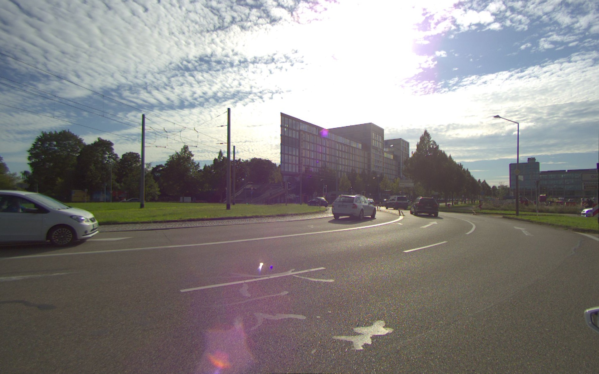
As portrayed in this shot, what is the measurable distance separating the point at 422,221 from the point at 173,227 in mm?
12849

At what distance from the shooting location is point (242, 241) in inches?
354

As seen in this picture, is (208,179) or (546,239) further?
(208,179)

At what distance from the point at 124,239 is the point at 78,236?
159 centimetres

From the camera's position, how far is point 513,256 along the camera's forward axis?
7607 mm

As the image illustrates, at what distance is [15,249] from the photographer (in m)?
7.46

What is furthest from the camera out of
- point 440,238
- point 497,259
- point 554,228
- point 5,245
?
point 554,228

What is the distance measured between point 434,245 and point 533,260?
2.32m

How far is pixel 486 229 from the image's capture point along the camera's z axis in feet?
44.0

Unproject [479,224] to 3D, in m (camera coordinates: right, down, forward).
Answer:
(8.76, 1.69, 15.19)

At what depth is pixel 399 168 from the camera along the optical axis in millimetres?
66444

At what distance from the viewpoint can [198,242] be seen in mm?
8777

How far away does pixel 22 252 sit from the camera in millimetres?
7189

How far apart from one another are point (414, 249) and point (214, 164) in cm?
6797

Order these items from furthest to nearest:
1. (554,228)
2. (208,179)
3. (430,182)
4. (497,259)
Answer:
1. (208,179)
2. (430,182)
3. (554,228)
4. (497,259)

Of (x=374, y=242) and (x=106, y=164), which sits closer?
(x=374, y=242)

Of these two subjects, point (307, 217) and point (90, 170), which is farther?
point (90, 170)

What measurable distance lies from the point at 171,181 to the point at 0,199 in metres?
64.9

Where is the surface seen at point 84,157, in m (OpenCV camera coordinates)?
(-50.52, -7.20, 71.53)

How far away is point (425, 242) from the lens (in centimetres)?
948

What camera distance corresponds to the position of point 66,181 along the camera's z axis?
240ft

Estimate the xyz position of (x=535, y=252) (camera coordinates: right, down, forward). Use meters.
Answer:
(6.23, 1.63, 8.18)

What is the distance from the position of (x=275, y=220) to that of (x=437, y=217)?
11.3 m
